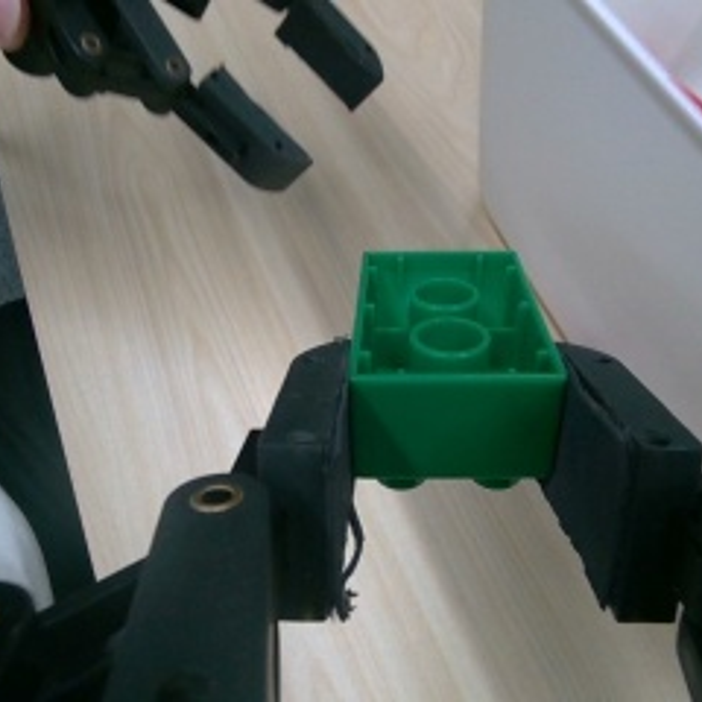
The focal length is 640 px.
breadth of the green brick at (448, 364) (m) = 0.031
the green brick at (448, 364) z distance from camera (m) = 0.093
